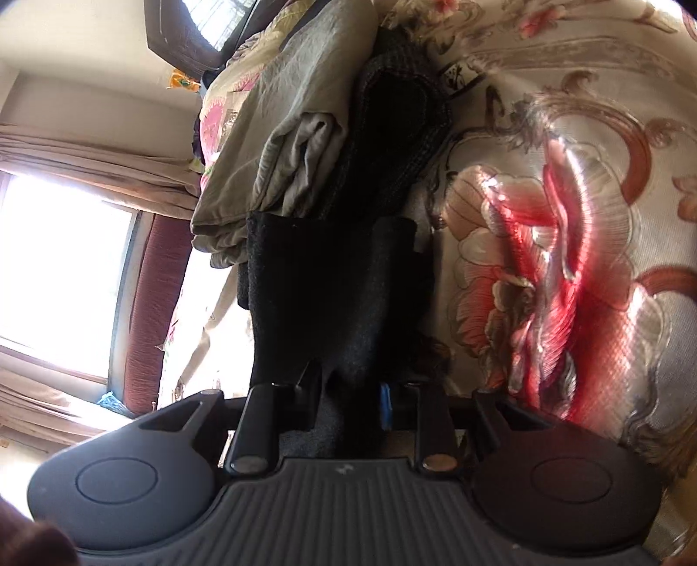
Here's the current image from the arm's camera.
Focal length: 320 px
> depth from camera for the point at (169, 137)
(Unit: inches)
Roughly 74.9 in from the viewpoint.
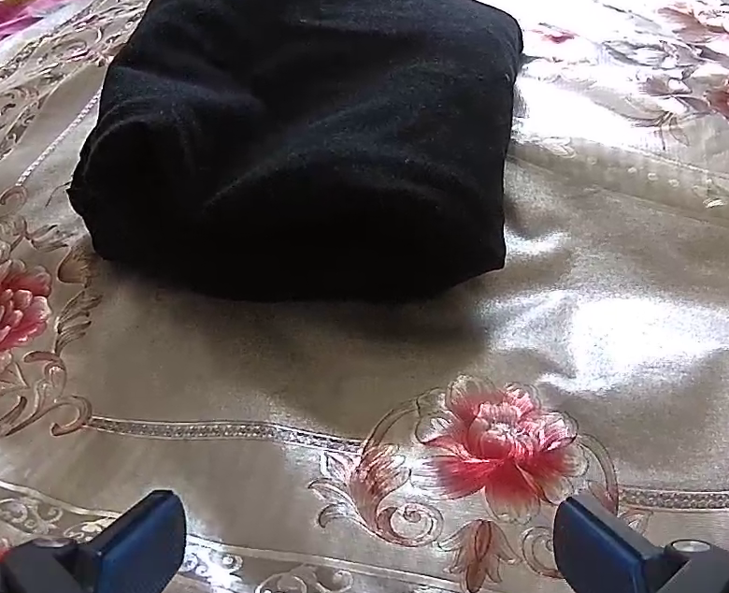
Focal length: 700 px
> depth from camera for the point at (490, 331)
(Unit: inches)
Roughly 10.5 in from the viewpoint.
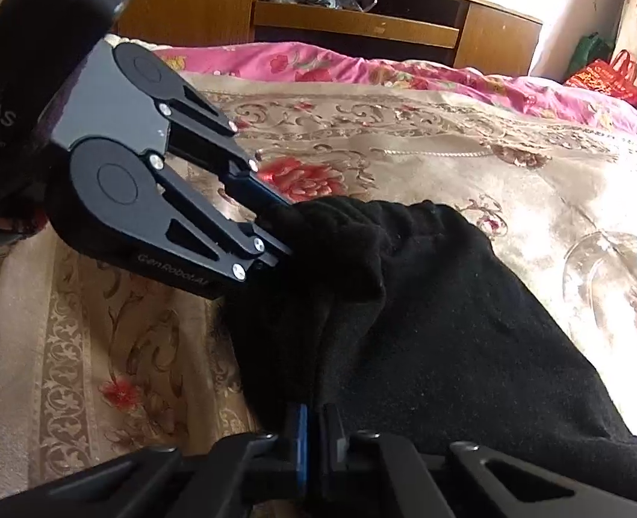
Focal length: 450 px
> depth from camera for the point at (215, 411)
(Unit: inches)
Roughly 7.5 in from the viewpoint.
